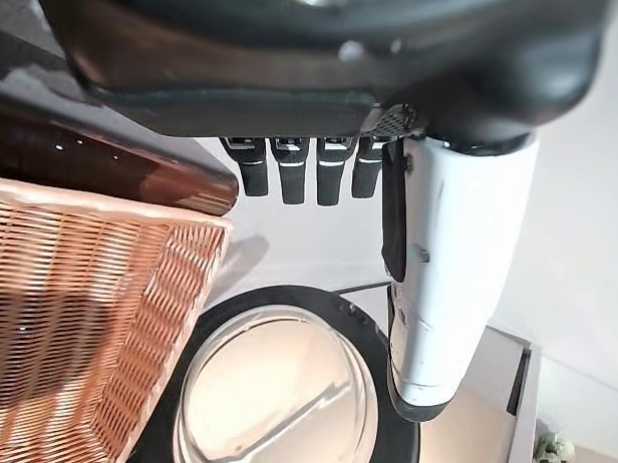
The scene depth at the spot at (212, 343) is fifty-two centimetres.
The scene depth at the spot at (142, 380) is forty centimetres.
The scene depth at the spot at (179, 285) is thirty-seven centimetres.
